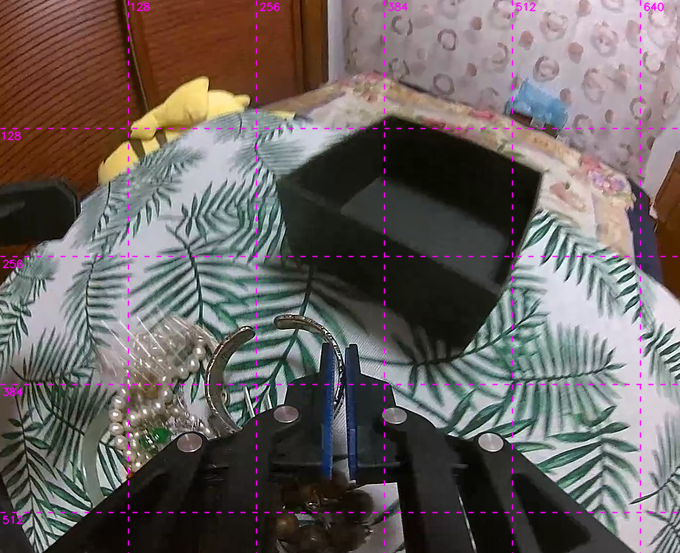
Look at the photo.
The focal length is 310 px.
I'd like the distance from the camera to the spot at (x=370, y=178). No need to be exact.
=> 0.24 metres
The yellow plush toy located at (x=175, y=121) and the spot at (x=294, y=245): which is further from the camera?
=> the yellow plush toy located at (x=175, y=121)
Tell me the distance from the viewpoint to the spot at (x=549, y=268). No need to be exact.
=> 0.19 metres
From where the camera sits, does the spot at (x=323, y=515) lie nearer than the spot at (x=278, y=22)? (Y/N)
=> Y
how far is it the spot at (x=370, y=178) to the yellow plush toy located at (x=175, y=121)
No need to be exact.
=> 0.56 metres
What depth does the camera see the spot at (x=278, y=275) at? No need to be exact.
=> 0.19 metres
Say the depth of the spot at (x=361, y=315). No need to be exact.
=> 0.17 metres
